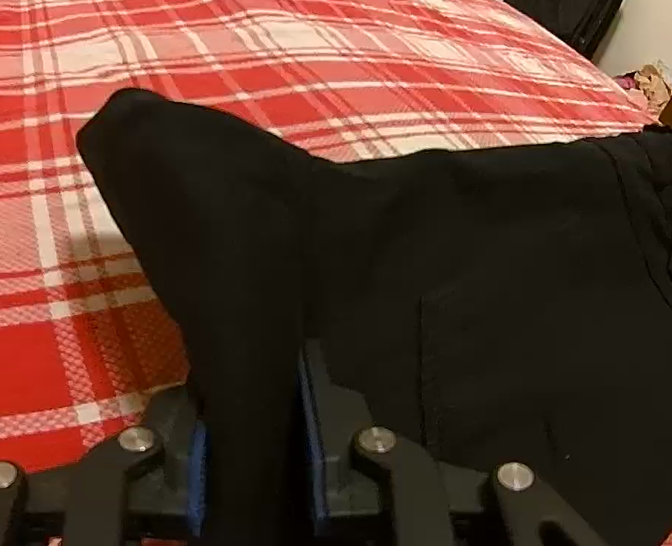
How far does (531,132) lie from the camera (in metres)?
0.342

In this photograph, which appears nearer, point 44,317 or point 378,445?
point 378,445

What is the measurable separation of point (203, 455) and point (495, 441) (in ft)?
0.309

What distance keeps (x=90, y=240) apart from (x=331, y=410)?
0.415 ft

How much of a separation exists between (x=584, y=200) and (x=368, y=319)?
0.168m

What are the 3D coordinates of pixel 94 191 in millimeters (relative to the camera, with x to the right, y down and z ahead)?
(-105, -35, 178)

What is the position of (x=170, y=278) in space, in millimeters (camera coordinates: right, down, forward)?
(-37, 1, 97)

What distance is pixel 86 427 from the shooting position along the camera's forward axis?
117mm

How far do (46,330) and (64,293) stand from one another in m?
0.017

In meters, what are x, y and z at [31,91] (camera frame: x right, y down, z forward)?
(-0.175, -0.105, 0.208)

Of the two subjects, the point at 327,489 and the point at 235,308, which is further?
the point at 235,308

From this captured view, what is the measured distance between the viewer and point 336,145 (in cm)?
24.6

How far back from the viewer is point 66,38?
0.844 ft

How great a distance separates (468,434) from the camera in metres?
0.131

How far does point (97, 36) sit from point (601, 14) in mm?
2169

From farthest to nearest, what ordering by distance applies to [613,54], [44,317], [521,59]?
[613,54] > [521,59] > [44,317]

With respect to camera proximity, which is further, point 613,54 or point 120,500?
point 613,54

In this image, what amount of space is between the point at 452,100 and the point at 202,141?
273 mm

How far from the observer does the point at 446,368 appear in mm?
143

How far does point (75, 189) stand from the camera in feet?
0.572

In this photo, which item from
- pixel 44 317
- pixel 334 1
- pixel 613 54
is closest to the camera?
pixel 44 317

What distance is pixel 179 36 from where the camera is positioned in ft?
0.957

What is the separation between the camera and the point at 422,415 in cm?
13.2
